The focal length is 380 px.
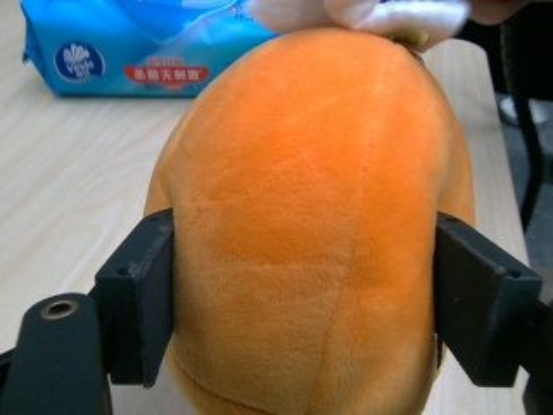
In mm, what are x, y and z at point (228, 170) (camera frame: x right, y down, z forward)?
(-10, -8, 77)

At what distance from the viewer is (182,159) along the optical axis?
8.7 centimetres

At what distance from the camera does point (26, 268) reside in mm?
187

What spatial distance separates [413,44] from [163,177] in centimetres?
9.0

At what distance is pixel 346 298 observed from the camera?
7.0 centimetres

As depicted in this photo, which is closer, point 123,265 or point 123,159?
point 123,265

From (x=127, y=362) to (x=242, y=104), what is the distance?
0.186 feet

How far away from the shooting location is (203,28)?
259 millimetres

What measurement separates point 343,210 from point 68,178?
216 mm

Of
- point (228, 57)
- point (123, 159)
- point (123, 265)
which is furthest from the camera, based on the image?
point (228, 57)

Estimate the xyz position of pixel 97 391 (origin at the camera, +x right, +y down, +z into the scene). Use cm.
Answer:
(-2.3, 2.4, 4.7)

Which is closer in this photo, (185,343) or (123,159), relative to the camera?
(185,343)

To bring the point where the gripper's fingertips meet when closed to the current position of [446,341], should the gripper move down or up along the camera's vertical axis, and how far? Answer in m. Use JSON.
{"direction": "down", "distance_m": 0.022}

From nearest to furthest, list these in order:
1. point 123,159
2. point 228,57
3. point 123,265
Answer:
point 123,265 < point 123,159 < point 228,57

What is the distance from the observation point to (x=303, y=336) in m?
0.069

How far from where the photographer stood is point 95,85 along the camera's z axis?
0.277 meters

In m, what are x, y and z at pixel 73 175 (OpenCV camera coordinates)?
(-0.129, -0.020, 0.233)

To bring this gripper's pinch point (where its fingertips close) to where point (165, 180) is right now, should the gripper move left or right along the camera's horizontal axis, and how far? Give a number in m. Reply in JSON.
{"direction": "left", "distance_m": 0.034}

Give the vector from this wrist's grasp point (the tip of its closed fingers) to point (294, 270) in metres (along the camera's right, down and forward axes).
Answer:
(-0.003, 0.004, -0.043)

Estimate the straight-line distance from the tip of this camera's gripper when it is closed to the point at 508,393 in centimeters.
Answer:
12.4

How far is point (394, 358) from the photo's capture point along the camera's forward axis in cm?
7.3

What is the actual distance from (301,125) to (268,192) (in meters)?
0.016

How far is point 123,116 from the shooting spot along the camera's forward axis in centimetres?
27.7

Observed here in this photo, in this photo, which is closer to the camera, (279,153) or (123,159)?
(279,153)

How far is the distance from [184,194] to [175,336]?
3.2 cm

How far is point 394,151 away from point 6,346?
181mm

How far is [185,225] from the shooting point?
0.081 metres
